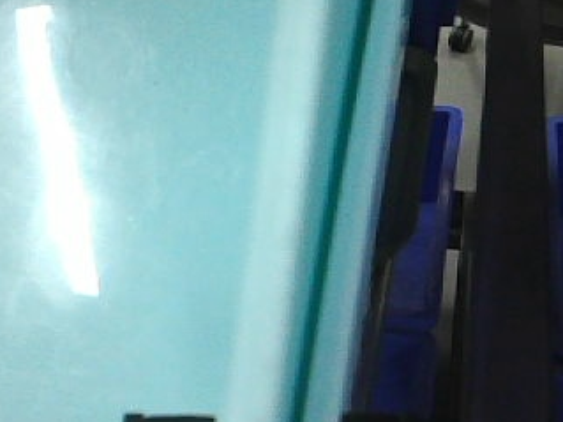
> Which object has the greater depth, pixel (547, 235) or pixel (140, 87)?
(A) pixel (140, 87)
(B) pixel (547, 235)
B
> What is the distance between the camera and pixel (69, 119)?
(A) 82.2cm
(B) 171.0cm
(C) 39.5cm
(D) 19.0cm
D
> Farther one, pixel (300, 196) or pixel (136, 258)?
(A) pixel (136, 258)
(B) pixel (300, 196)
A
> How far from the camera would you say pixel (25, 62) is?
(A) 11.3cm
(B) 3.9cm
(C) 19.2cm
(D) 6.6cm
C
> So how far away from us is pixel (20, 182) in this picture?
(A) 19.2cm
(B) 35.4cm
A
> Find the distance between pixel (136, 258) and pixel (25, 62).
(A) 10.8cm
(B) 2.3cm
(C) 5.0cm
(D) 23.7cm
C
